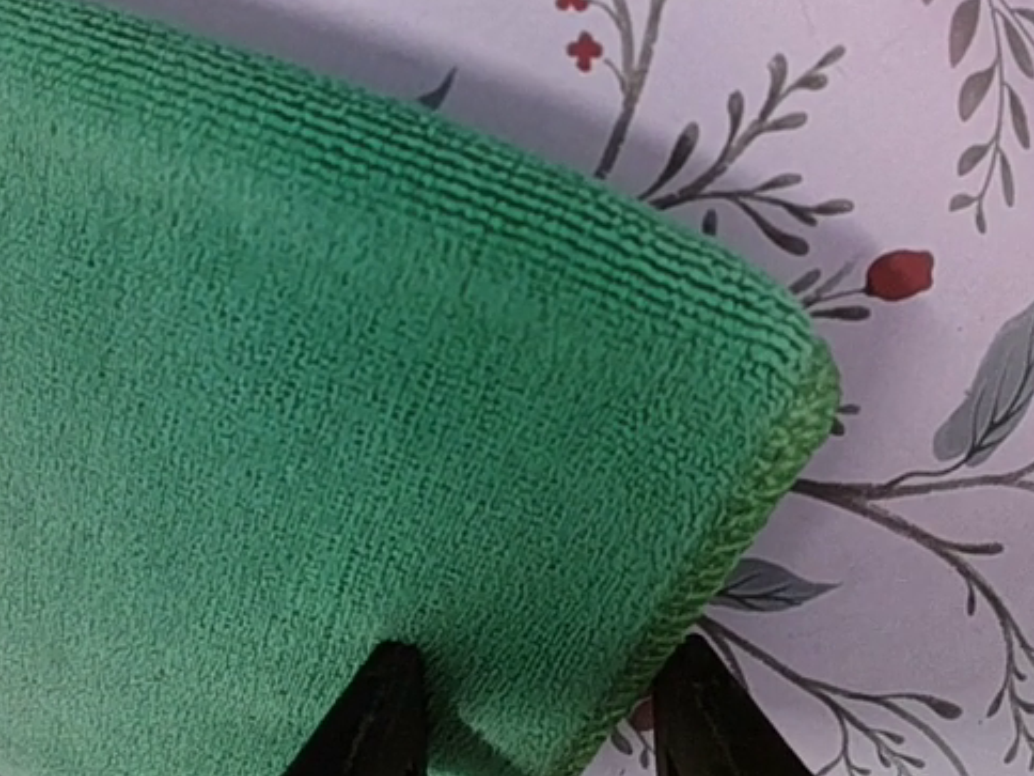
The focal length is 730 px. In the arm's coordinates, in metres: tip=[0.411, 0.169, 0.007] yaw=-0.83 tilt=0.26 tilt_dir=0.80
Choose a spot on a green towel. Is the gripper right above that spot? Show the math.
Green towel: at (255, 375)
Going straight down, the gripper lands at: (540, 669)
Error right in the picture ≈ -0.032 m
Error up in the picture ≈ 0.046 m
Picture right, in the arm's axes = (cos(yaw), sin(yaw)) = (cos(-0.83), sin(-0.83)) = (0.675, -0.738)
Picture up, in the arm's axes = (-sin(yaw), cos(yaw)) = (0.738, 0.675)
Move = error right × picture right + error up × picture up = -0.032 × (0.675, -0.738) + 0.046 × (0.738, 0.675) = (0.012, 0.055) m
Target = tip + move = (0.411, 0.169) + (0.012, 0.055) = (0.423, 0.224) m
Length of the move = √(0.012² + 0.055²) = 0.056 m
Lined up (within 0.02 m)? 0.056 ≥ 0.02, so no
